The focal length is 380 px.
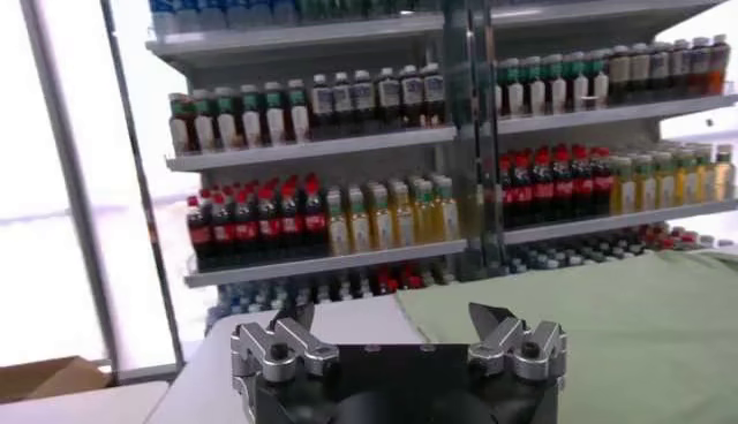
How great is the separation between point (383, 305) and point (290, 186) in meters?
0.729

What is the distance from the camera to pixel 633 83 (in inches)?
49.41

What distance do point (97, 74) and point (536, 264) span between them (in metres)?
1.951

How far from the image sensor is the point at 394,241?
1227mm

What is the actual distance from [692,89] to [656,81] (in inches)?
5.45

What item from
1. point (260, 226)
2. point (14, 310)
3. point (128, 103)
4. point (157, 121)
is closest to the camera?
point (128, 103)

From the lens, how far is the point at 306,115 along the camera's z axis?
45.65 inches

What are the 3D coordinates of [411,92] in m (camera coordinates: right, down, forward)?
(0.131, -0.390, 1.188)

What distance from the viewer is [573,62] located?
1.230 meters

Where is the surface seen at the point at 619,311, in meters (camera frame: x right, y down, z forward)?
(0.359, 0.134, 0.541)

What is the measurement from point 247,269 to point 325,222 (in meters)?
0.278

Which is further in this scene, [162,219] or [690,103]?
[162,219]

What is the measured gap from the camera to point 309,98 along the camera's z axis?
1180mm

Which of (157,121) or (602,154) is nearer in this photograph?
(602,154)

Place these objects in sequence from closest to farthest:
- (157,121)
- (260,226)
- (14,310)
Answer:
1. (260,226)
2. (157,121)
3. (14,310)

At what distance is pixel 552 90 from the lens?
4.028 ft

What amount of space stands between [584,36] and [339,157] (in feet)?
3.567

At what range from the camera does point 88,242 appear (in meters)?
1.744

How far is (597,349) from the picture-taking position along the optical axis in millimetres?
459

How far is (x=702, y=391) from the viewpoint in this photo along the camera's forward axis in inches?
14.86

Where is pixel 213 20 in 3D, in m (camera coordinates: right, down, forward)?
(-0.465, -0.591, 1.130)

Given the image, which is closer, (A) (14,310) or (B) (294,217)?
(B) (294,217)

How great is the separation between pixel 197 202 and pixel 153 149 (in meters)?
0.640
